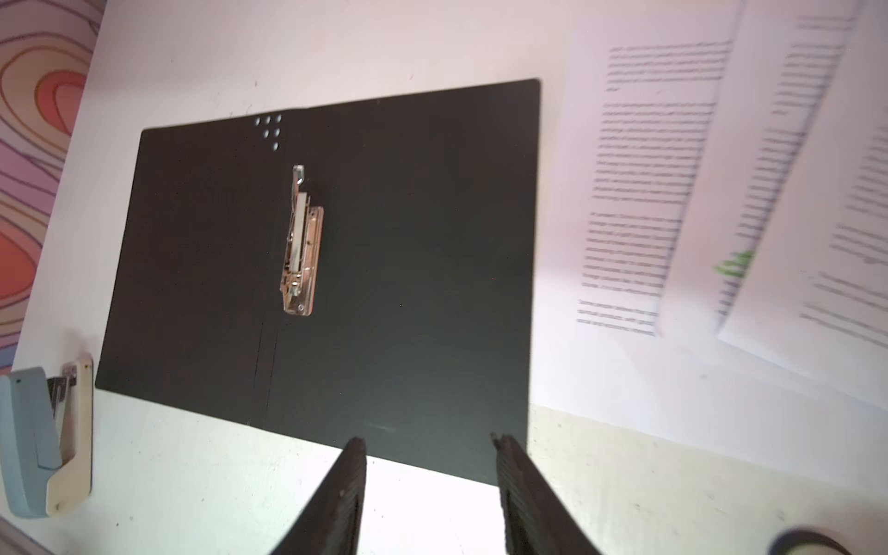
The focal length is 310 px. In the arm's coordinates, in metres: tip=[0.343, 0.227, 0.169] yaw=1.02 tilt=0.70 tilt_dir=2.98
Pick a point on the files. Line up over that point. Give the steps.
Files: pixel (650, 192)
Where the gripper would land: (486, 378)
Offset right in the picture ≈ 0.126 m
Offset up in the picture ≈ 0.129 m
Picture right, in the arm's axes = (cos(yaw), sin(yaw)) = (cos(1.02), sin(1.02)) = (0.523, 0.852)
Picture up, in the arm's axes = (-sin(yaw), cos(yaw)) = (-0.852, 0.523)
Move = offset right * picture right + offset up * picture up = 0.126 * (0.523, 0.852) + 0.129 * (-0.852, 0.523) = (-0.044, 0.175) m
Goal = tip + move = (0.343, 0.227) + (-0.044, 0.175) = (0.299, 0.402) m
Distance to move = sqrt((-0.044)^2 + 0.175^2) = 0.180 m
Lined up before moving (within 0.02 m)? 0.180 >= 0.02, so no
